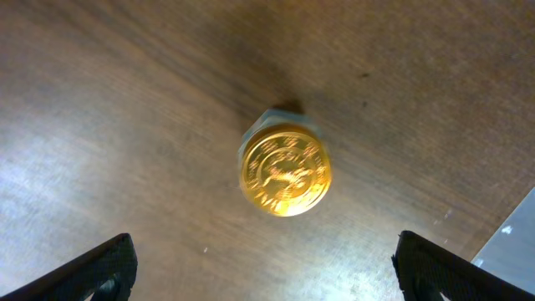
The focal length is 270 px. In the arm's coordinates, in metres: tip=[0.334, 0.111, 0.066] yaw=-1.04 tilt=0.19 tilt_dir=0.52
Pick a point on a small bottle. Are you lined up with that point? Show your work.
Small bottle: at (282, 157)
Spot straight below the gripper: (267, 215)
Offset right in the image ≈ 0.006 m
Offset up in the image ≈ 0.026 m
Image right, in the arm's axes = (cos(yaw), sin(yaw)) = (cos(-1.04), sin(-1.04)) = (0.506, -0.862)
Image up, in the arm's axes = (-sin(yaw), cos(yaw)) = (0.862, 0.506)
Move = offset right * image right + offset up * image up = 0.006 * (0.506, -0.862) + 0.026 * (0.862, 0.506) = (0.025, 0.008) m
Goal = tip + move = (0.334, 0.111) + (0.025, 0.008) = (0.359, 0.119) m
Distance to move = sqrt(0.025^2 + 0.008^2) = 0.026 m
Lined up (within 0.02 m)? 0.026 >= 0.02, so no
